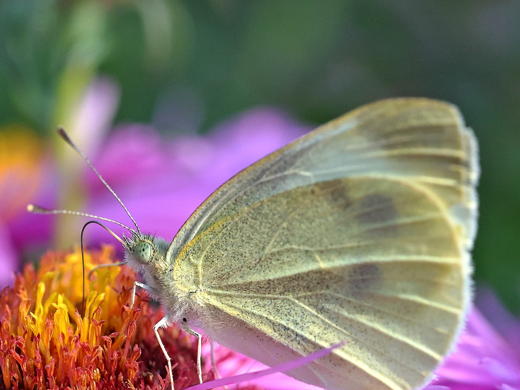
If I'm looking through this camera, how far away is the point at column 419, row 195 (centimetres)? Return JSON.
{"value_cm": 7.8}
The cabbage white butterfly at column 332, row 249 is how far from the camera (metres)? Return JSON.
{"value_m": 0.081}
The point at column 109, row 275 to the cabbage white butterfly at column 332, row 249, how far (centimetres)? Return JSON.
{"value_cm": 1.7}
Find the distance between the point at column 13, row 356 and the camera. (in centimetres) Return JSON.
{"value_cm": 7.8}
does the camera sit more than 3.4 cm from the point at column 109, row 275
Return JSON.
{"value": true}
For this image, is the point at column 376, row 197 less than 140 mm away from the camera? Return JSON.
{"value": true}
